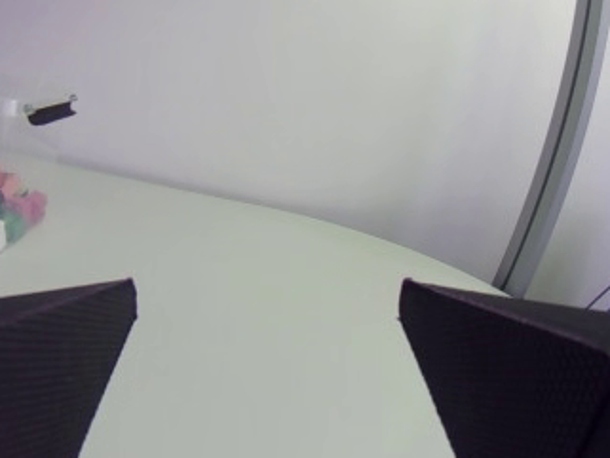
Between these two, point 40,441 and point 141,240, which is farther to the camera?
point 141,240

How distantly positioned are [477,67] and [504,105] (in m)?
0.11

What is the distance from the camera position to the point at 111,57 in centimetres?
68.0

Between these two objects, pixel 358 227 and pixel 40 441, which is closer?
pixel 40 441

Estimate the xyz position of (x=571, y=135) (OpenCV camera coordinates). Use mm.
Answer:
(444, -140, 607)

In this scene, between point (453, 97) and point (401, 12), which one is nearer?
point (401, 12)

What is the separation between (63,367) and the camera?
0.07 meters

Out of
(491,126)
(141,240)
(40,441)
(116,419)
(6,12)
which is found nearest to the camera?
(40,441)

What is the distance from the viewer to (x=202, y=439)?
0.28m

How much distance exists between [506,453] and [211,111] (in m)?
0.76

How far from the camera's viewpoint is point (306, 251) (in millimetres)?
663

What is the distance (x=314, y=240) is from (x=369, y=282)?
0.449 ft

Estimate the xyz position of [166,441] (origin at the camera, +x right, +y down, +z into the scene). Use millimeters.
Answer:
(-93, 152, 267)

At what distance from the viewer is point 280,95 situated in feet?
2.50

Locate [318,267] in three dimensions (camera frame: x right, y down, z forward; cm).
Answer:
(1.9, 5.5, 61.9)

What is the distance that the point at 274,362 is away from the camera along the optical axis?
39.2 centimetres

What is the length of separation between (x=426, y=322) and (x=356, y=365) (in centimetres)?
34.7

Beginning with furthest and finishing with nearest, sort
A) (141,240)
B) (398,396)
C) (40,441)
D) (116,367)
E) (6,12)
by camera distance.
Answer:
1. (6,12)
2. (141,240)
3. (398,396)
4. (116,367)
5. (40,441)

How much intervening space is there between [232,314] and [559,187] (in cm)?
55.6

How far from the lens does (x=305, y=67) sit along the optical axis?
748mm

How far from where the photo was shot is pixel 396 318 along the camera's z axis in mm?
532

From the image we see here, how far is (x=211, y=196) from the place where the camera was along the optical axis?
2.559 ft

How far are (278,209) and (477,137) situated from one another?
1.479 feet
